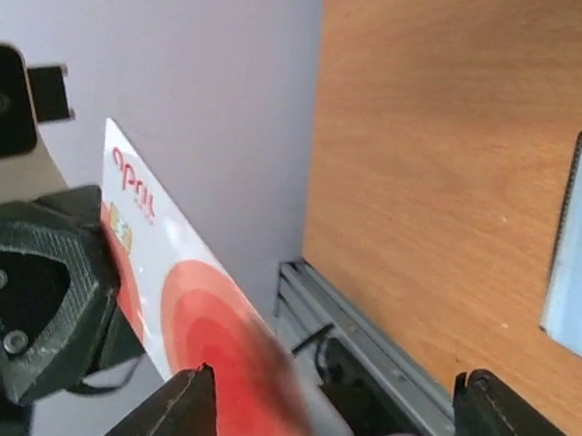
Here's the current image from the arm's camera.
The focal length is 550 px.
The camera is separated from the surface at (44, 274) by 18.7 centimeters.
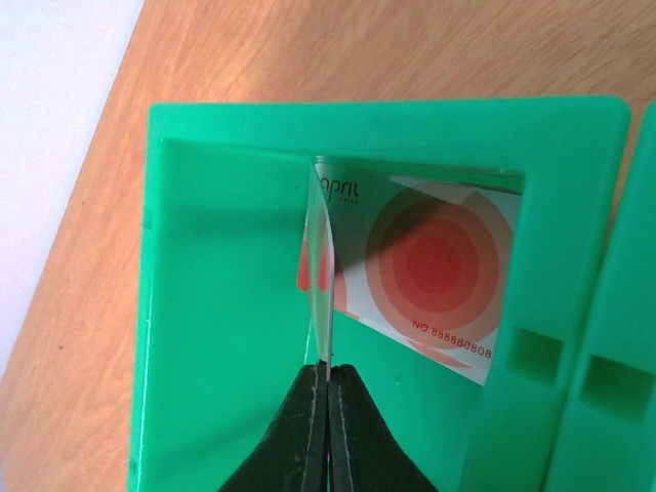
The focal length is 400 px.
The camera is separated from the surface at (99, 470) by 37.2 centimeters.
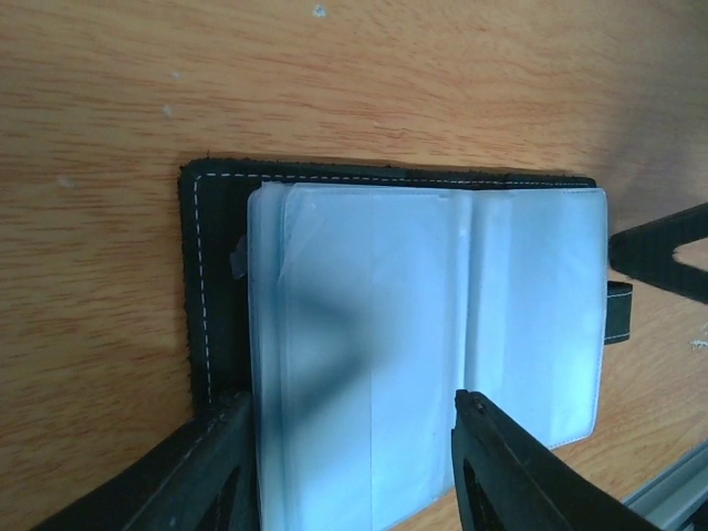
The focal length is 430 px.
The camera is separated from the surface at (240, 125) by 9.5 centimeters.
